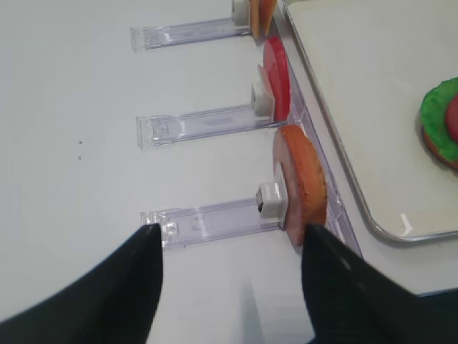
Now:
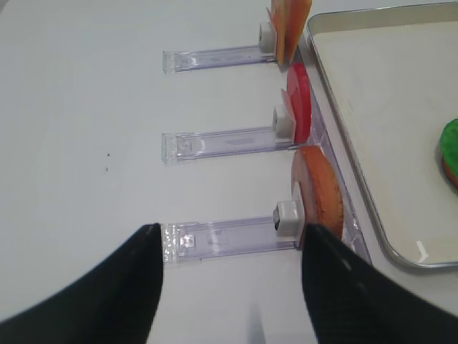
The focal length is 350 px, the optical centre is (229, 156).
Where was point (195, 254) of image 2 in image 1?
[179, 241]
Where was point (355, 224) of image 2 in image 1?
[338, 201]
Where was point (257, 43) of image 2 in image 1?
[230, 15]
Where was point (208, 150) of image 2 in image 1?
[187, 132]
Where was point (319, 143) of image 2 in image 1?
[299, 120]
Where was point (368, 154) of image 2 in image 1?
[348, 128]
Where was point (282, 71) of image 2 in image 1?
[258, 44]
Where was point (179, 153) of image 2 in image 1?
[155, 137]
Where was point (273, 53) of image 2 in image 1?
[248, 25]
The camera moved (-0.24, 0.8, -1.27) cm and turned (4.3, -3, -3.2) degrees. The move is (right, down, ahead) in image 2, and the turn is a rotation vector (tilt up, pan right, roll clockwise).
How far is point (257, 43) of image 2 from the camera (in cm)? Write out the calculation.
In image 1: (230, 15)
Lens distortion: small
Corrected for the turn = (230, 15) rotated by (-4.3, 3, 3.2) degrees = (255, 45)
Disparity in x = 255 − 257 = -2 px, too small to triangulate
Estimated depth ≈ 50.3 cm
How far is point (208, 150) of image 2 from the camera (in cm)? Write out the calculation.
In image 1: (187, 132)
Lens distortion: small
Corrected for the turn = (187, 132) rotated by (-4.3, 3, 3.2) degrees = (206, 157)
Disparity in y = 157 − 150 = 7 px, too small to triangulate
Estimated depth ≈ 39.7 cm
